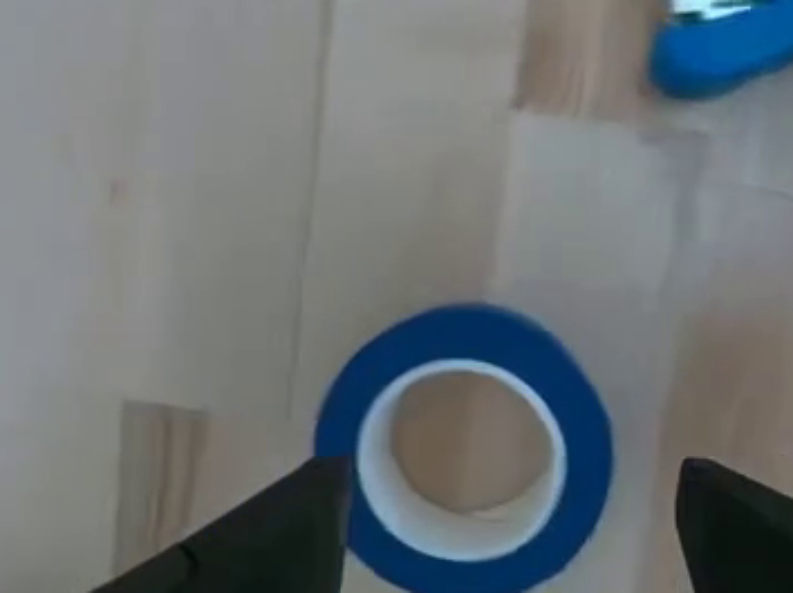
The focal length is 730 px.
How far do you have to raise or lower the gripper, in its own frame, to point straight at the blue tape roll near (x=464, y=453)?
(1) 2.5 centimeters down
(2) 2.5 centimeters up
1
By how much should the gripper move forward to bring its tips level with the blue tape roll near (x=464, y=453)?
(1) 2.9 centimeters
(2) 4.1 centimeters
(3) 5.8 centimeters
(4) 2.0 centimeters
3
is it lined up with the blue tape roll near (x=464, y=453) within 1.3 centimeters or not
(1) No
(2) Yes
1
